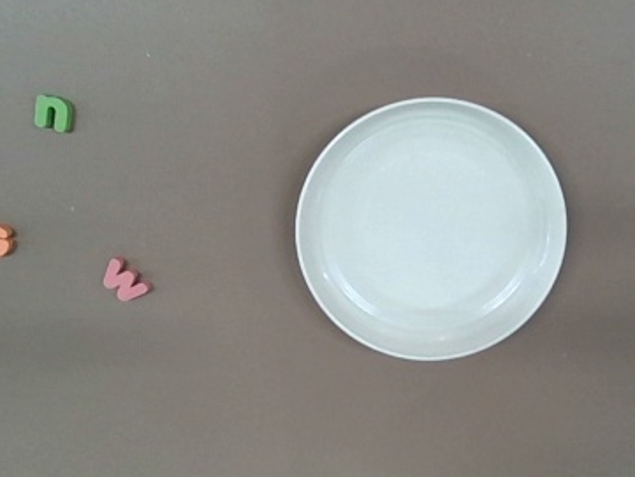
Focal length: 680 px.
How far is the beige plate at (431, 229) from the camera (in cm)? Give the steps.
Physical size: about 20.0 cm
Edge pixels: (296, 230), (567, 230)
Size in pixels = 567 - 296 = 271 px
Depth = focal length * physical size / size in pixels = 680 * 20.0 / 271 = 50.2 cm
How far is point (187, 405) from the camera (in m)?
0.571
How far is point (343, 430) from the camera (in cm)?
57.7
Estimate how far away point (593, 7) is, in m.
0.476
